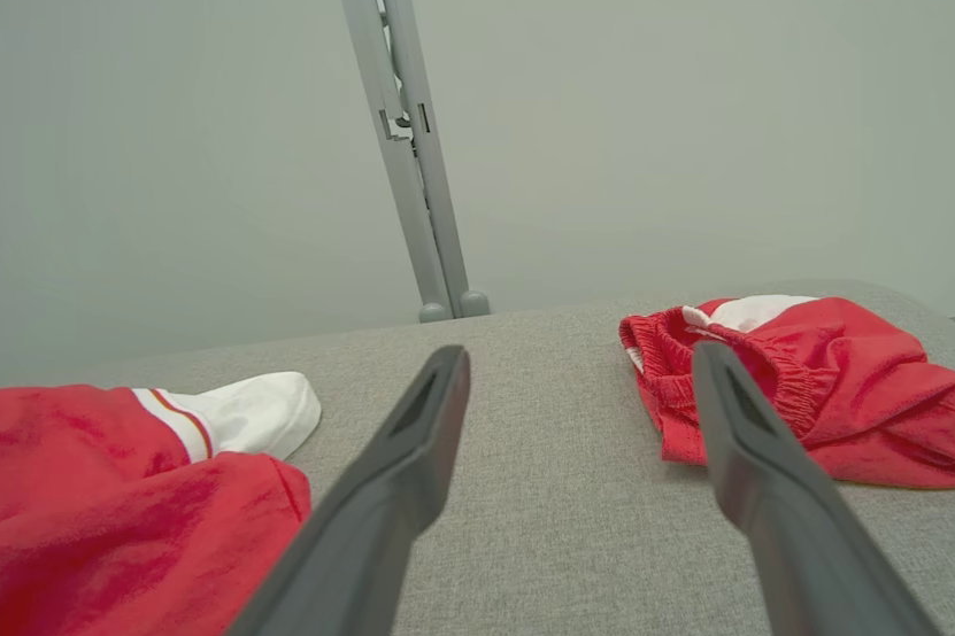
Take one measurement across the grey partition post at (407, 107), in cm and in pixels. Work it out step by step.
True size ≈ 7.4 cm
Edge pixels: (372, 116), (433, 102)
Size in the image = √((433 - 372)² + (116 - 102)²) = 63 px
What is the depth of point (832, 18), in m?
0.676
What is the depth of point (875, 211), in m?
0.795
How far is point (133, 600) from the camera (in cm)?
18.9
